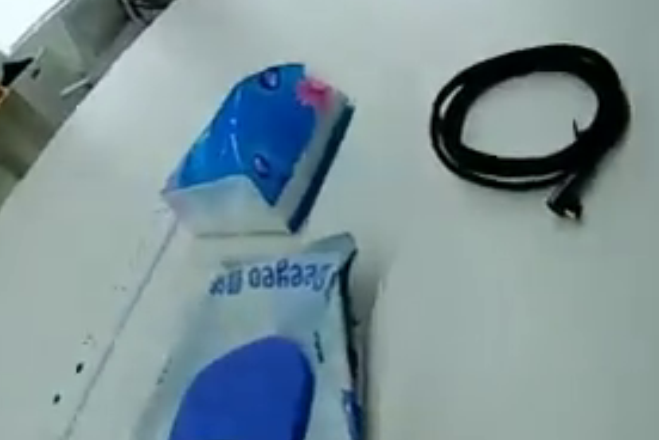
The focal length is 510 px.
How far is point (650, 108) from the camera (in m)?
0.246
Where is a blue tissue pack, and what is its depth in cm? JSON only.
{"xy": [249, 178], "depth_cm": 32.9}
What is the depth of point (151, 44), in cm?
100.4
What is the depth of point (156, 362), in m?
0.345
